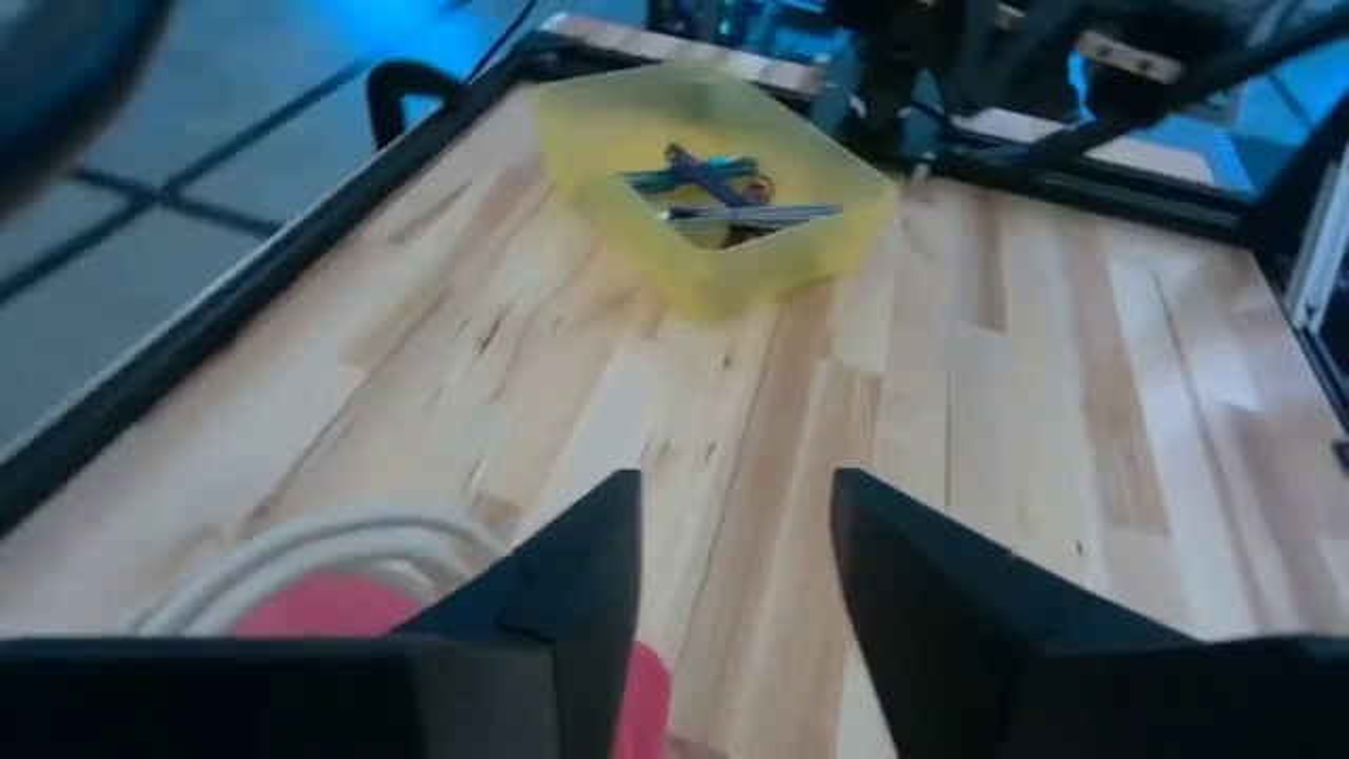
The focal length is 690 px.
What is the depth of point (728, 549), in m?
0.366
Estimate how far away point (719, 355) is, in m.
0.464
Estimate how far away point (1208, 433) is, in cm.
45.9
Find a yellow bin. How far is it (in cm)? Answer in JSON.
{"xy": [616, 114], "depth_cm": 61.7}
